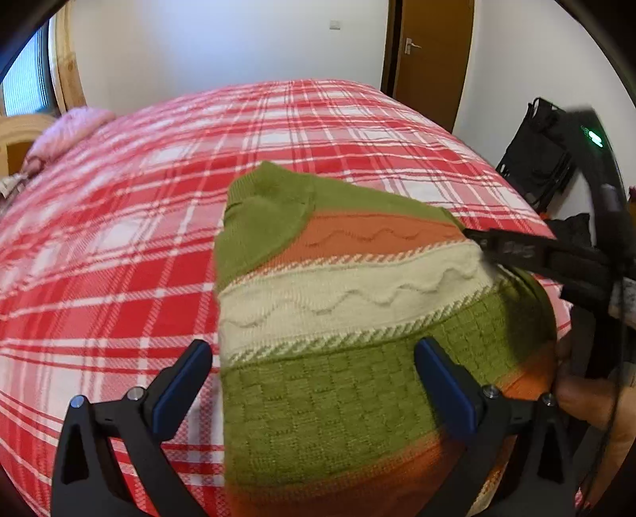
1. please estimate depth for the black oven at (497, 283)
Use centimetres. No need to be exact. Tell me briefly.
I can't answer that: there isn't a black oven in the photo.
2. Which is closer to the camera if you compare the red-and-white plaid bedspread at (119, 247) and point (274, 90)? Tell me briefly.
the red-and-white plaid bedspread at (119, 247)
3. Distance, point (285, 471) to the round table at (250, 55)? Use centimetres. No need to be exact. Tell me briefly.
I can't spot any round table.
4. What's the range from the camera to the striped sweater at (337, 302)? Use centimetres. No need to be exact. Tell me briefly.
Approximately 10 centimetres.
